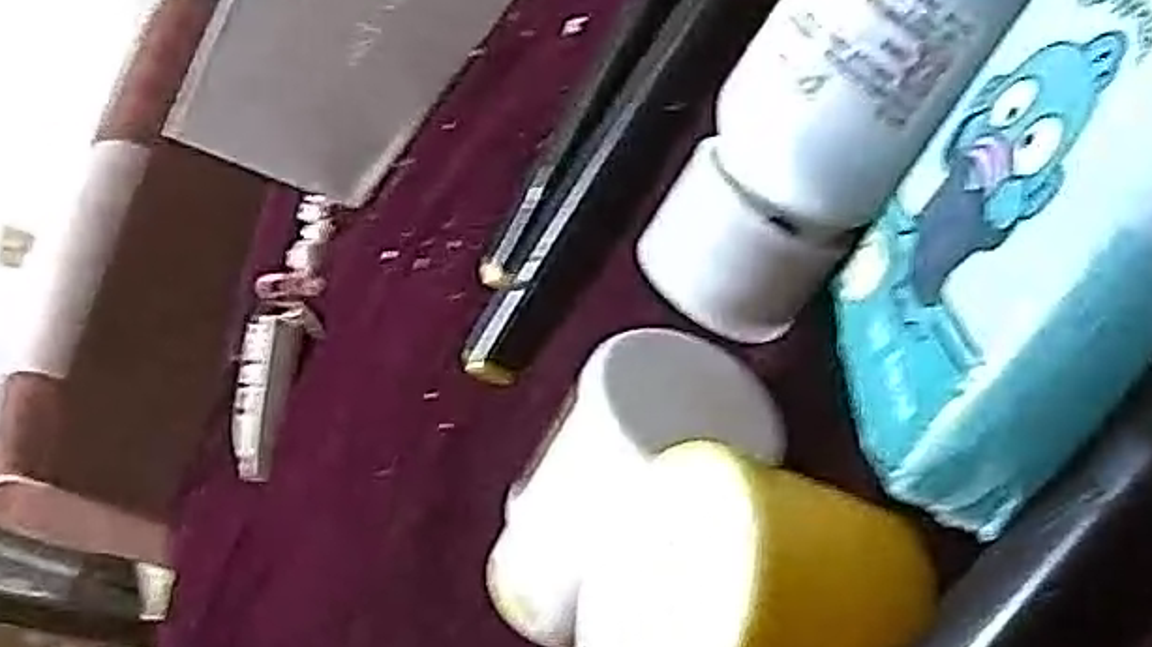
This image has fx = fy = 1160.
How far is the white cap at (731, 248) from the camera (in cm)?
20.3
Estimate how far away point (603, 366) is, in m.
0.19
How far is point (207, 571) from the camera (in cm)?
59.9
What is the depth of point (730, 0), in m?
0.26
